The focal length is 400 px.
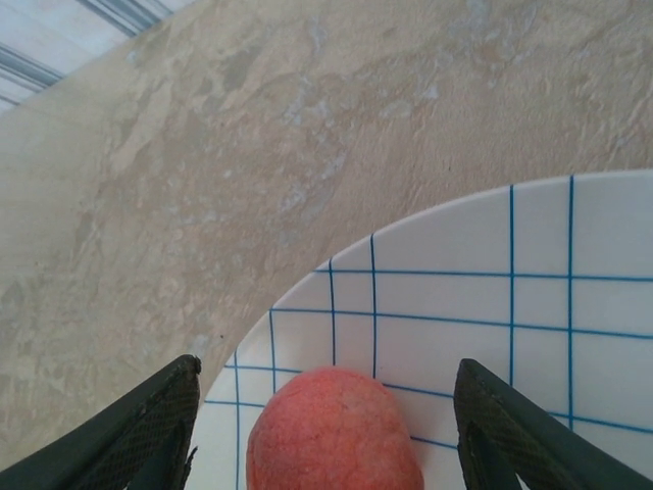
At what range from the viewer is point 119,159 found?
7.59 inches

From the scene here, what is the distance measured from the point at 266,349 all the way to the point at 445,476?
0.060 meters

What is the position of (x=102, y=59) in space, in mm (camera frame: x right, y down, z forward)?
(-117, -97, 211)

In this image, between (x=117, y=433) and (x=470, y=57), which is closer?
(x=117, y=433)

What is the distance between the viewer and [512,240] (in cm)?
9.8

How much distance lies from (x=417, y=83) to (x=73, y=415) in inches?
8.05

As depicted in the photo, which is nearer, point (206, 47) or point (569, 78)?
point (569, 78)

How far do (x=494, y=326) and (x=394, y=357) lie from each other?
2.8 cm

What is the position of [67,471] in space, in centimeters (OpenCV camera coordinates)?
(-3.5, 3.1, 5.4)

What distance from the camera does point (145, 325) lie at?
6.68 inches

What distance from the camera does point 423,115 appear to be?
0.401ft

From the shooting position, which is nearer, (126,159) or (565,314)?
(565,314)

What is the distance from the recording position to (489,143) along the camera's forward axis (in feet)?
0.367

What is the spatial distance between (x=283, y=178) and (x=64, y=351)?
145 millimetres

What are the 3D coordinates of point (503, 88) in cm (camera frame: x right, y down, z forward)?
(5.0, -4.3, 11.2)

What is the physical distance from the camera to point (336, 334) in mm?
118

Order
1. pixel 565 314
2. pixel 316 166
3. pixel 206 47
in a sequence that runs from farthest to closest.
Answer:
pixel 206 47
pixel 316 166
pixel 565 314

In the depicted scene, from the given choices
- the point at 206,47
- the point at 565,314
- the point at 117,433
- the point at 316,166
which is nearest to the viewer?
the point at 117,433

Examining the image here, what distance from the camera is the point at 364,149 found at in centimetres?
13.0

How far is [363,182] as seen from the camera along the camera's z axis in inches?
5.08

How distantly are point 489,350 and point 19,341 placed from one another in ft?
0.777

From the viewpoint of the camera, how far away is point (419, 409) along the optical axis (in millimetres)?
107
